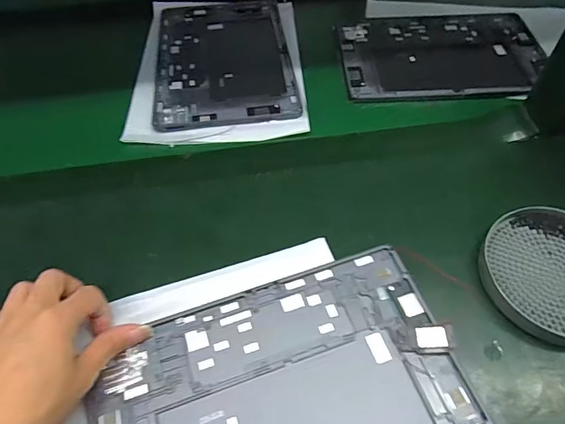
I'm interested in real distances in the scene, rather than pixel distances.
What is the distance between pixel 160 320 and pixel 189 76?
0.315 meters

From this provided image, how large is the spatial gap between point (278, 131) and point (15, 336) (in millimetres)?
300

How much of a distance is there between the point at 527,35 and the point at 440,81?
0.161 m

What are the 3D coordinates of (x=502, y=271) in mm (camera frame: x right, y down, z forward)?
(181, 49, 343)

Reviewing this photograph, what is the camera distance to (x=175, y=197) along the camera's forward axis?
39.9 centimetres

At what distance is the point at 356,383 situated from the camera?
0.995 ft

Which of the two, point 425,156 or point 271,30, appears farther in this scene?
point 271,30

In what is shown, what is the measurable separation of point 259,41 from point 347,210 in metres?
0.301

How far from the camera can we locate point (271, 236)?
0.375 metres

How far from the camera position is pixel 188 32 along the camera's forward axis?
1.893ft

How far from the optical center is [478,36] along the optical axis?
1.821ft

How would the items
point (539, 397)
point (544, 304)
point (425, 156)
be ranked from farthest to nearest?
point (425, 156), point (544, 304), point (539, 397)

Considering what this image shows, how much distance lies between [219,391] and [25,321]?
136 mm

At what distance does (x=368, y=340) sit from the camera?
0.317 metres

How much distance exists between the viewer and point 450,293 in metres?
0.331

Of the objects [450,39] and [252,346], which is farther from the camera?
[450,39]

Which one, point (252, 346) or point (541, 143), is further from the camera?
point (541, 143)

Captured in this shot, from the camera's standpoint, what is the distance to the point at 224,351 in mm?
315

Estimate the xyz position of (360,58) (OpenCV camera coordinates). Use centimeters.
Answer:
(9.9, -19.4, 52.5)

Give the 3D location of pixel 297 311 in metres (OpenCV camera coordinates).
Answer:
(0.012, 0.079, 0.331)

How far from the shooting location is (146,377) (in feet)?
1.000

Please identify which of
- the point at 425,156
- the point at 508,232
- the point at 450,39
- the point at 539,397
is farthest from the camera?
the point at 450,39

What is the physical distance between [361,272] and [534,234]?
157mm
